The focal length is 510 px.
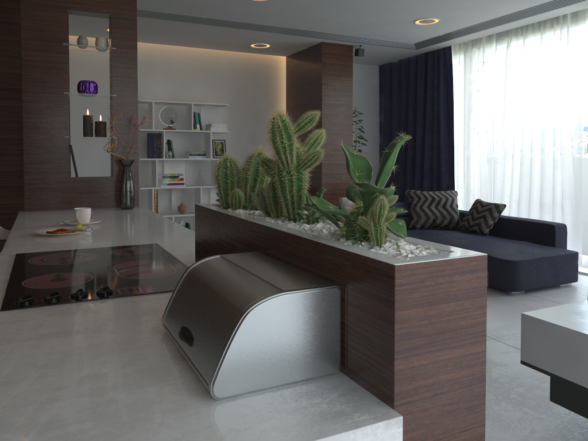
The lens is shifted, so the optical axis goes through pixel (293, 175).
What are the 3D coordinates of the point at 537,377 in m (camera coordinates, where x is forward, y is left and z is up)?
(2.57, -1.23, -1.02)

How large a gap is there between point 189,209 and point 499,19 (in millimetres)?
4381

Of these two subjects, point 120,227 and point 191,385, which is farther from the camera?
point 120,227

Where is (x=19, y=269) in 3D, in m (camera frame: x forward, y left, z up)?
(1.58, 0.85, -0.29)

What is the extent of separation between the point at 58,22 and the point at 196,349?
3177 mm

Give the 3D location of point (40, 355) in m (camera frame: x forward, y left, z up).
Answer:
(0.90, 0.45, -0.32)

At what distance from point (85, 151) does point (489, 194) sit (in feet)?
16.2

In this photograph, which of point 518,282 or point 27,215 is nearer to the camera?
point 27,215

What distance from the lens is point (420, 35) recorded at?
600 centimetres

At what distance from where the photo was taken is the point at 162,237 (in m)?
2.24

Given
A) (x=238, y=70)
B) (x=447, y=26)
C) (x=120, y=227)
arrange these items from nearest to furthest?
(x=120, y=227) < (x=447, y=26) < (x=238, y=70)

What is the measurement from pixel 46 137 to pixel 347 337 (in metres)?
3.11

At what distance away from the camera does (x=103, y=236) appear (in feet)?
7.41

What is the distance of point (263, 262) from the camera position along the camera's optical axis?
3.30 feet

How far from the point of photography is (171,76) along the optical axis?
6.64m

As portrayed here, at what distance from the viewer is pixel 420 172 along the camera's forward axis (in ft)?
23.4

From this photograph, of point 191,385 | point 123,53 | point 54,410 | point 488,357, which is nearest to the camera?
point 54,410

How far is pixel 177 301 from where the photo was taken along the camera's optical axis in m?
1.00

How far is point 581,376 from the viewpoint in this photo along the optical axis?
177 cm

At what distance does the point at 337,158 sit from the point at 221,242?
5.13 metres

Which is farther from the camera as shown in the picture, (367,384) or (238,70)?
(238,70)

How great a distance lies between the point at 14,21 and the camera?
434 centimetres

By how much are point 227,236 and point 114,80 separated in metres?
2.58
